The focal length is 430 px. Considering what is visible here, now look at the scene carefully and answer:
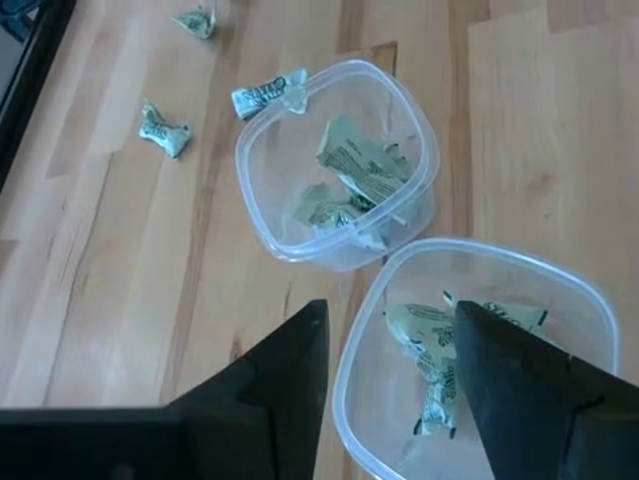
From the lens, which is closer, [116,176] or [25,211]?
[116,176]

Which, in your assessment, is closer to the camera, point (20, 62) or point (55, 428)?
point (55, 428)

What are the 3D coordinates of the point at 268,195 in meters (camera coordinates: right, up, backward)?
(-0.031, 0.028, -0.271)

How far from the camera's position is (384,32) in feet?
0.913

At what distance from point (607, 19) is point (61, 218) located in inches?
15.35

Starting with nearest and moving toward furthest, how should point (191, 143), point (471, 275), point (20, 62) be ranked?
point (471, 275)
point (191, 143)
point (20, 62)

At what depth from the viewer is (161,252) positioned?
29.1cm

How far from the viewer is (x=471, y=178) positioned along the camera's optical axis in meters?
0.216

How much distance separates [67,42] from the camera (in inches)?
17.72

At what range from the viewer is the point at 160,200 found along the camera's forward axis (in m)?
0.309

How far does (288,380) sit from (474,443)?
0.453ft

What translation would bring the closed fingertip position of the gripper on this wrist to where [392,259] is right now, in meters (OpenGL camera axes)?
(0.015, 0.011, -0.092)

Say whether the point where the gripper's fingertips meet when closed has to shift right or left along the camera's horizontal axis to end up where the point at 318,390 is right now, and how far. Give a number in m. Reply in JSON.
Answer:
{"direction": "left", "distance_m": 0.019}

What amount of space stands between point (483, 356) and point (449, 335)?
83mm

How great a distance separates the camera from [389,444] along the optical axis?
0.614 ft

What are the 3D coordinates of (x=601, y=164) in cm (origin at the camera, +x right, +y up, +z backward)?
(13.2, 3.5, -19.1)

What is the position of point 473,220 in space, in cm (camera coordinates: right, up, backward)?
(7.6, 1.0, -20.8)

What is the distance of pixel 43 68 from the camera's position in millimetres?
442

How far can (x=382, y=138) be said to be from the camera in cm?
24.8

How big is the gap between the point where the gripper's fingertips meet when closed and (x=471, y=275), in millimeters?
105

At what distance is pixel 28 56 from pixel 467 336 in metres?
0.508

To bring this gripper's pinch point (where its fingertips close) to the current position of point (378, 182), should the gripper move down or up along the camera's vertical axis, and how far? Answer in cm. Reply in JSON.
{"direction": "up", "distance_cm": 4.8}

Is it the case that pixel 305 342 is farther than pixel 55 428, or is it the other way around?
pixel 305 342

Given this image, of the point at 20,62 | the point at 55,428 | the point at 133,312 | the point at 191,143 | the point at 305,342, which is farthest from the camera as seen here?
the point at 20,62

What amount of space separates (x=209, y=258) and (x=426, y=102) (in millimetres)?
160

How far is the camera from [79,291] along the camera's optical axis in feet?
1.022

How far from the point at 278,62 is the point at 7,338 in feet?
0.910
